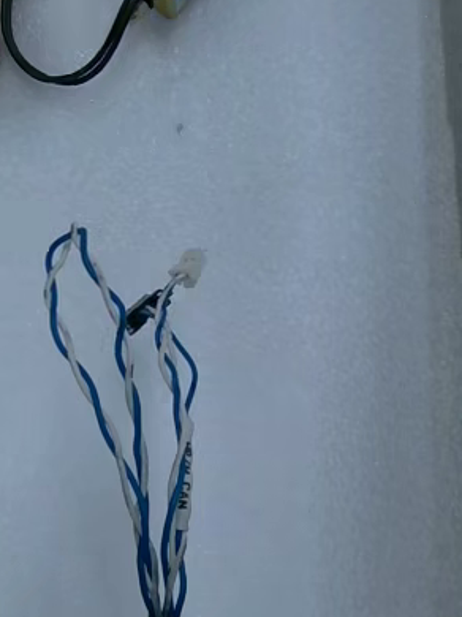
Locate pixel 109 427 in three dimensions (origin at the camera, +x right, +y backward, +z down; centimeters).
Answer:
(-3.4, -17.1, 3.3)

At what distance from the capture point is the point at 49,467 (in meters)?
0.170

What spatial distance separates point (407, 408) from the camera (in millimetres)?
175

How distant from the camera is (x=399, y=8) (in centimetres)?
18.0

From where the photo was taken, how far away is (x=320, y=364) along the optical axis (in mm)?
175

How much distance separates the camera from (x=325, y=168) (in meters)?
0.177

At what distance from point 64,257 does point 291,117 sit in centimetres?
7.3

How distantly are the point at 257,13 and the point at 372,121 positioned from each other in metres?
0.043

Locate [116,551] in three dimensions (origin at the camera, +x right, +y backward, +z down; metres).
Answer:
(-0.032, -0.170, 0.069)

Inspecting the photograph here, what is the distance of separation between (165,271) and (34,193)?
43 millimetres

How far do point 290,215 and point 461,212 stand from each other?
0.147 ft

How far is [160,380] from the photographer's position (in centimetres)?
17.3

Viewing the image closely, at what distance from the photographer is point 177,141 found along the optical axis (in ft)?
0.577

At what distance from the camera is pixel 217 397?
173mm

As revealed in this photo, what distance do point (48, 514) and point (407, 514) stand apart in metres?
0.100

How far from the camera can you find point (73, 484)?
0.170 m

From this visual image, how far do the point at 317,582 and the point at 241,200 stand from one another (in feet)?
0.355

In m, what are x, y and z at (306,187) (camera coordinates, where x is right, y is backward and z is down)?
(0.020, -0.177, -0.033)
